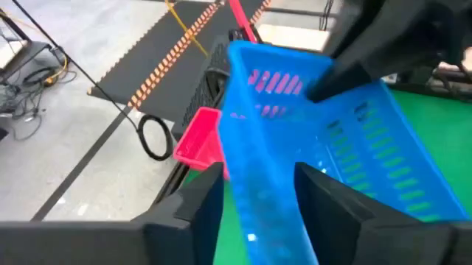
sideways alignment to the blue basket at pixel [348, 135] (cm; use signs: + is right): 7.4
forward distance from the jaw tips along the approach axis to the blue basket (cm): 7.5
